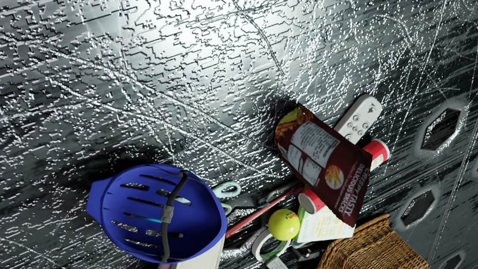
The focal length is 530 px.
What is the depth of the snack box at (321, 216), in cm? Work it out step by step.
Opposite edges: (300, 228), (354, 228)
True size across the line of sight ≈ 11.9 cm
Apparent size = 354 - 300 = 54 px
Depth = focal length × true size / apparent size = 530 × 11.9 / 54 = 116.8 cm
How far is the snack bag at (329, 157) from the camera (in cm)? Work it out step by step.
Opposite edges: (275, 128), (365, 193)
True size across the line of sight ≈ 18.8 cm
Apparent size = √((365 - 275)² + (193 - 128)²) = 111 px
Depth = focal length × true size / apparent size = 530 × 18.8 / 111 = 89.8 cm
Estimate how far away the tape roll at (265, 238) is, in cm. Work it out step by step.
Opposite edges: (254, 240), (281, 254)
True size across the line of sight ≈ 6.8 cm
Apparent size = √((281 - 254)² + (254 - 240)²) = 30 px
Depth = focal length × true size / apparent size = 530 × 6.8 / 30 = 120.1 cm
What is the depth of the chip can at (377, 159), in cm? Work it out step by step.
Opposite edges: (301, 207), (387, 145)
True size across the line of sight ≈ 21.6 cm
Apparent size = √((387 - 301)² + (207 - 145)²) = 106 px
Depth = focal length × true size / apparent size = 530 × 21.6 / 106 = 108.0 cm
